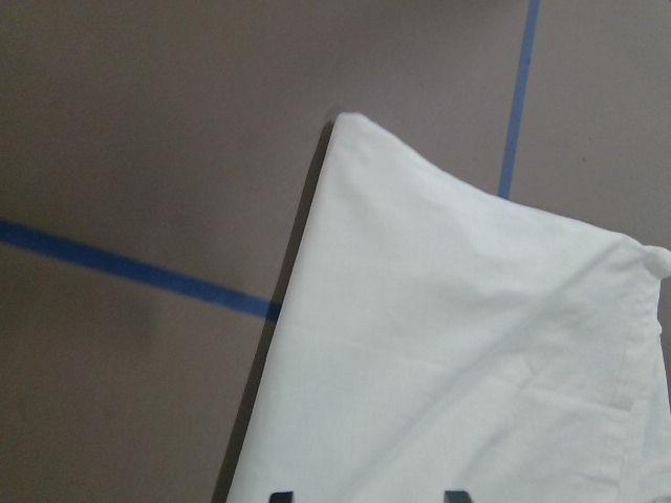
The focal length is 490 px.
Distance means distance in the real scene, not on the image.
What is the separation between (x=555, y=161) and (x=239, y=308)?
26.1 centimetres

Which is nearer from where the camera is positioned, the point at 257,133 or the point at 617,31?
the point at 257,133

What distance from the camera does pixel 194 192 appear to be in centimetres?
24.4

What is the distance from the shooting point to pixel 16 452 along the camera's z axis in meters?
0.199

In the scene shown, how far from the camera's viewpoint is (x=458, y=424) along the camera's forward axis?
0.292m

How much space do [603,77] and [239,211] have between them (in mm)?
333

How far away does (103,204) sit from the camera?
0.740 ft

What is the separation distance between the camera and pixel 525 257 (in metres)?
0.335

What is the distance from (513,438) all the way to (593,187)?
0.204 meters

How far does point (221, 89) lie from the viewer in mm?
258

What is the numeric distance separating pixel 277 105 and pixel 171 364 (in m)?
0.148

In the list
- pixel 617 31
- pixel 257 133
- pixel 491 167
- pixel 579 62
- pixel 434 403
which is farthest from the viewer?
pixel 617 31

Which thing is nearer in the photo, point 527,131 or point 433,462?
point 433,462

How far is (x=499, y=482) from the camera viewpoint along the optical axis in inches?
11.73

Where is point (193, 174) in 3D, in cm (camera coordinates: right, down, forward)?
(-7.2, -4.0, 24.5)

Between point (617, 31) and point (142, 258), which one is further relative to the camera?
point (617, 31)

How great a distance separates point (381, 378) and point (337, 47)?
0.197 meters

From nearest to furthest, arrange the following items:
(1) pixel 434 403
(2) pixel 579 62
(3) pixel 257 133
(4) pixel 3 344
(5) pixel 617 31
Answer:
(4) pixel 3 344 → (3) pixel 257 133 → (1) pixel 434 403 → (2) pixel 579 62 → (5) pixel 617 31

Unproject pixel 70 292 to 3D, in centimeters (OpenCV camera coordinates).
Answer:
(-11.7, 1.7, 21.5)

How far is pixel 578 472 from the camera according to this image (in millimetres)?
327

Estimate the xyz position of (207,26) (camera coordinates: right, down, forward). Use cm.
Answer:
(-6.9, -12.1, 26.0)

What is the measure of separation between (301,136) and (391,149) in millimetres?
59

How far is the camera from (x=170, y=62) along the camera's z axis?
0.816ft
